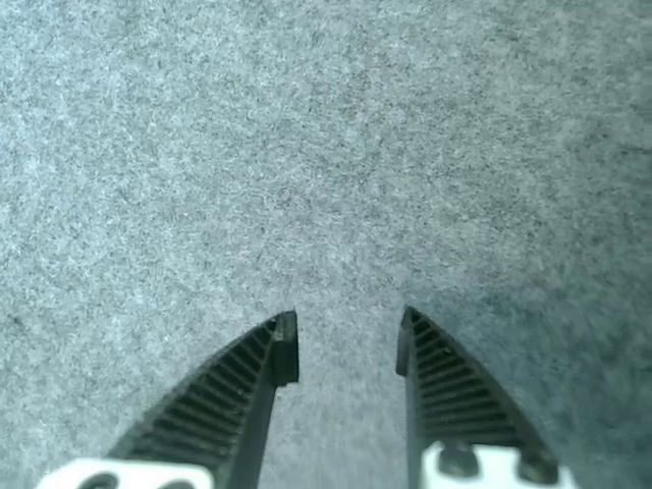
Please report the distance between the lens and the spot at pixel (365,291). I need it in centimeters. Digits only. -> 19.4
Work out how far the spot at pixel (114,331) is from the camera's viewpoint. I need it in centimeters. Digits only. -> 21.2
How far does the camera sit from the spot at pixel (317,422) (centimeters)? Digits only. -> 19.0
